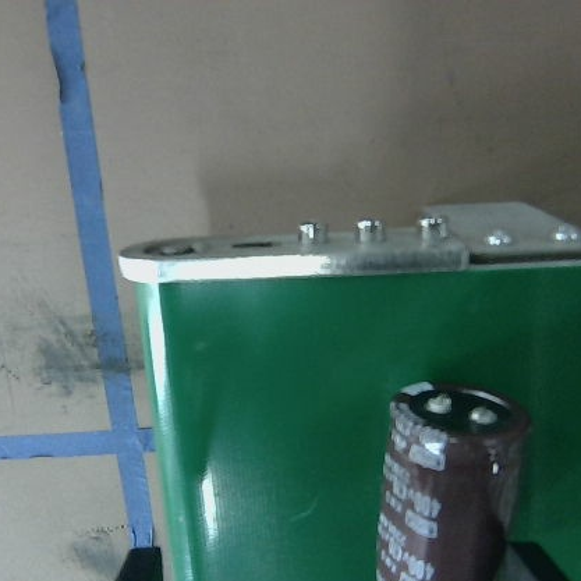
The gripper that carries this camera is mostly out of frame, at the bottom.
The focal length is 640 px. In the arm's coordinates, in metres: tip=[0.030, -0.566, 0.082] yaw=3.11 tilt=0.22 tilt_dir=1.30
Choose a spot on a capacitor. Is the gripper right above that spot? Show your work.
Capacitor: pixel (452, 460)
Going straight down, the gripper lands at: (327, 535)
Error right in the picture ≈ 0.026 m
Error up in the picture ≈ 0.036 m
Picture right, in the arm's axes = (cos(yaw), sin(yaw)) = (cos(3.11), sin(3.11)) = (-1.000, 0.032)
Picture up, in the arm's axes = (-sin(yaw), cos(yaw)) = (-0.032, -1.000)
Move = error right × picture right + error up × picture up = 0.026 × (-1.000, 0.032) + 0.036 × (-0.032, -1.000) = (-0.027, -0.035) m
Goal = tip + move = (0.030, -0.566) + (-0.027, -0.035) = (0.003, -0.601) m
Length of the move = √((-0.027)² + (-0.035)²) = 0.044 m
Lined up (within 0.02 m)? 0.044 ≥ 0.02, so no
